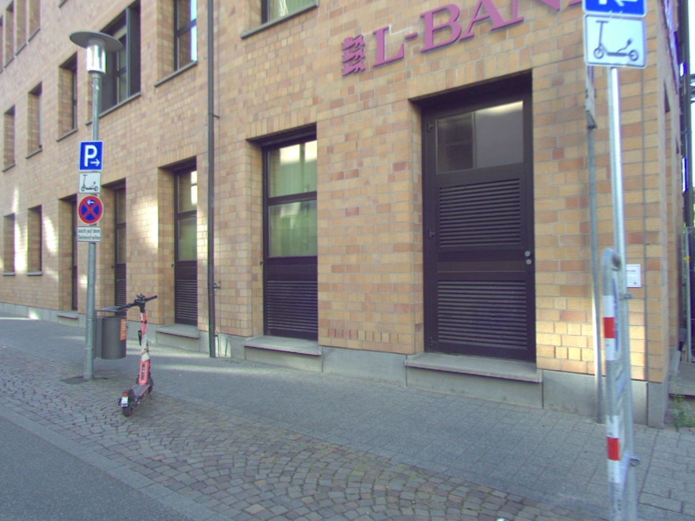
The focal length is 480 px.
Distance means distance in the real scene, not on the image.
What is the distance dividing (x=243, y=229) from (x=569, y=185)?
16.0 ft

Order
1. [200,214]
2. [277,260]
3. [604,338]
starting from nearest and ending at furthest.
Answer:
[604,338]
[277,260]
[200,214]

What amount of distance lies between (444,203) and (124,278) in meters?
8.91

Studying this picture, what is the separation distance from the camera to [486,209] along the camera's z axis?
5801 mm

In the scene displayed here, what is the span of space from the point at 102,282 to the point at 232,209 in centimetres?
579

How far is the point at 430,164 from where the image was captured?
6.22m

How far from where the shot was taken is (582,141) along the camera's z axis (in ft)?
15.9

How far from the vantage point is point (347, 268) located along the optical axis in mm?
6523

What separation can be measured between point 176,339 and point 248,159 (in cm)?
374

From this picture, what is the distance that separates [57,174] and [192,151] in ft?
24.5

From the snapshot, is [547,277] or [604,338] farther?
[547,277]

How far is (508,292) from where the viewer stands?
5.65 m

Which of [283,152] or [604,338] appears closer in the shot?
[604,338]

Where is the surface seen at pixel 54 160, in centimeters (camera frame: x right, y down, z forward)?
(-861, -284, 1409)

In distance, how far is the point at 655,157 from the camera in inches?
176

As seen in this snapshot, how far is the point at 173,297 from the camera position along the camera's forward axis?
9.97 meters

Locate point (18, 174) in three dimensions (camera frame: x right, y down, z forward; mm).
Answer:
(-11408, -2894, 16632)

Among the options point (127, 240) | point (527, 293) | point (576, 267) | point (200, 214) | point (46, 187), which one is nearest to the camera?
point (576, 267)

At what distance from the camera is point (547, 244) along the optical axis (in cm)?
504

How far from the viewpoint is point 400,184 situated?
6.09 metres

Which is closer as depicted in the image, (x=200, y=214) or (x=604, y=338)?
(x=604, y=338)

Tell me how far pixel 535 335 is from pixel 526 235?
1.11m

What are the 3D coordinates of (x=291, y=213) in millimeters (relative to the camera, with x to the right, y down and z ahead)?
(-926, -747, 7994)
